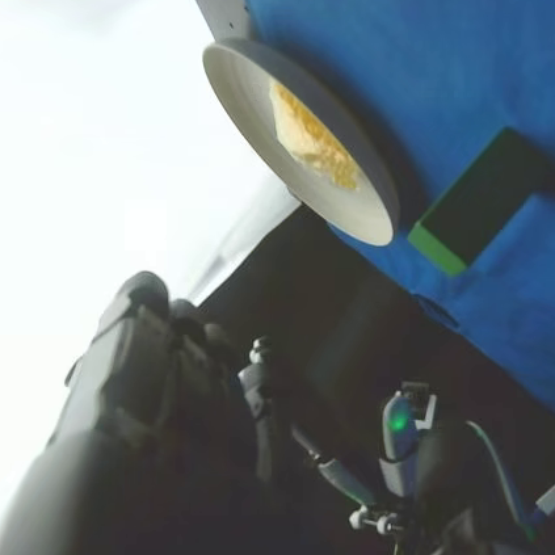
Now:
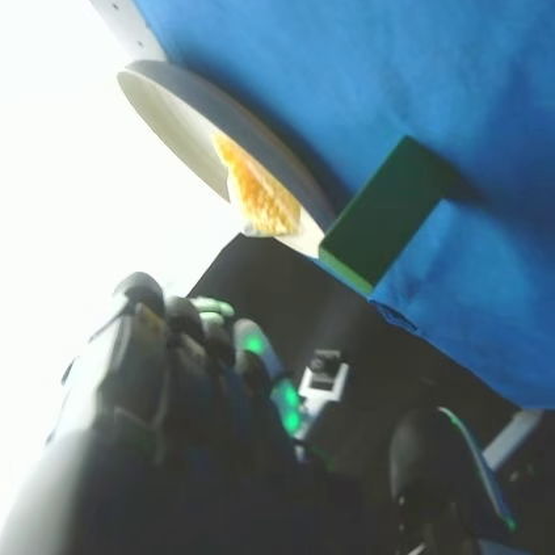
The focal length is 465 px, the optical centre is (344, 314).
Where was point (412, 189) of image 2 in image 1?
[508, 179]
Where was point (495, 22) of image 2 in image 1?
out of view
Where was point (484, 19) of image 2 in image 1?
out of view
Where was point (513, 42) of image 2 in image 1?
out of view
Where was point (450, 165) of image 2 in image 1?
[545, 160]
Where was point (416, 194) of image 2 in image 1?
[511, 184]
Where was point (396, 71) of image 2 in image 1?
[512, 66]
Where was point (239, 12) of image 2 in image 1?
[355, 0]
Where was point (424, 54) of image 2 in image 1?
[547, 51]
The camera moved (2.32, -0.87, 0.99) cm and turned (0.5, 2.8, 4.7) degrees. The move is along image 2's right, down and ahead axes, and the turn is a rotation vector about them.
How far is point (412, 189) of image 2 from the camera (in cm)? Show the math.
Match in image 1: (508, 179)
Lens distortion: small
Without the rotation = (508, 179) rotated by (-0.5, -2.8, -4.7) degrees = (471, 174)
Parallax in x = 471 - 412 = 59 px
Pixels from centre = 471 - 344 = 127 px
Depth = (focal length * move right - pixels from centre * move ahead) / parallax = (465 * 2.32 - 127 * 0.99) / 59 = (1078.8 - 125.73) / 59 = 953.07 / 59 = 16.2 cm
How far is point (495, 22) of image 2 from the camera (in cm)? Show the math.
Match in image 1: out of view, so can't triangulate
Depth ≈ 9.2 cm
